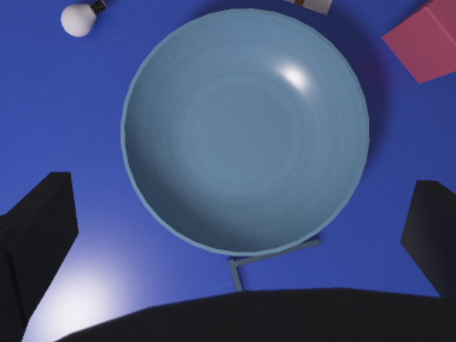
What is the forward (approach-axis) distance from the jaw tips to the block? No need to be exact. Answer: Approximately 175mm
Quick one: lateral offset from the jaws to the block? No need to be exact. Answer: Right by 152mm
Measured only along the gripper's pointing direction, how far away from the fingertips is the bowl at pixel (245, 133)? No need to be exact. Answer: Approximately 205mm
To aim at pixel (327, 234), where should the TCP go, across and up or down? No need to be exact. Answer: Right by 92mm, down by 128mm
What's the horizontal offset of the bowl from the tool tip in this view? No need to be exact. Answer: Right by 21mm
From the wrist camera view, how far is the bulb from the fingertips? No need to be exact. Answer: Approximately 254mm
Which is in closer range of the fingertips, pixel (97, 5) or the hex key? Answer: The hex key
